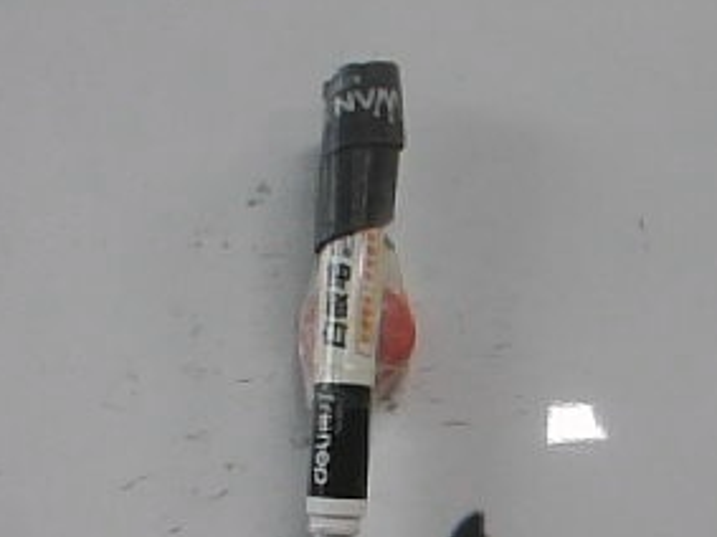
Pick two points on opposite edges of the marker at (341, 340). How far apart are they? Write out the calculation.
Physical size ~ 1.6 cm
Endpoints: (315, 339), (378, 343)
Size in pixels = sqrt((378 - 315)**2 + (343 - 339)**2) = 63 px
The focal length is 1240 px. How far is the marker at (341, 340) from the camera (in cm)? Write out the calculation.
Depth = focal length * physical size / size in pixels = 1240 * 1.6 / 63 = 31.5 cm
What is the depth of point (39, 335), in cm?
33.3
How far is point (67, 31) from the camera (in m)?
0.34
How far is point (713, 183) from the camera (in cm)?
33.0
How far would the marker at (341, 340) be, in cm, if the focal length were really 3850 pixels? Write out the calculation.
Depth = focal length * physical size / size in pixels = 3850 * 1.6 / 63 = 97.8 cm
